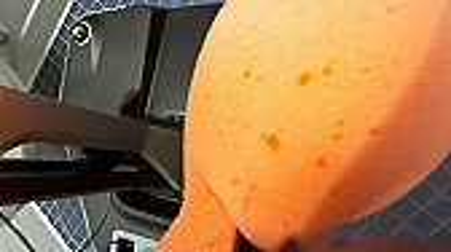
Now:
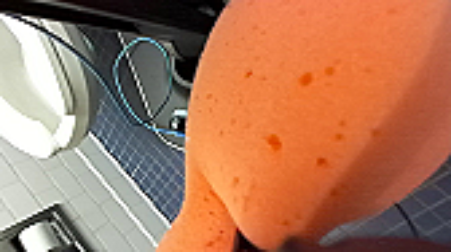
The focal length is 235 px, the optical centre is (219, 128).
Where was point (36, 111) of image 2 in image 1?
out of view
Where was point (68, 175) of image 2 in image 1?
out of view
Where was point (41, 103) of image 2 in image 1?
out of view
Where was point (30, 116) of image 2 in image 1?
out of view
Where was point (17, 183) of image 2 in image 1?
out of view
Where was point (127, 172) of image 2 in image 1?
out of view
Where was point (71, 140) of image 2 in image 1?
out of view
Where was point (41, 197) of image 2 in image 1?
out of view
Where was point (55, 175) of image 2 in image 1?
out of view
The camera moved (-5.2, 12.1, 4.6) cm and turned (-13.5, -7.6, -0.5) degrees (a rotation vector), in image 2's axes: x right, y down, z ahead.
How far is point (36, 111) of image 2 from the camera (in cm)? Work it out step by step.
Match in image 1: out of view, so can't triangulate
Depth: about 62.2 cm
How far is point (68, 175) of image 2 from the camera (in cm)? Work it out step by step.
Match in image 1: out of view, so can't triangulate
Depth: about 95.6 cm
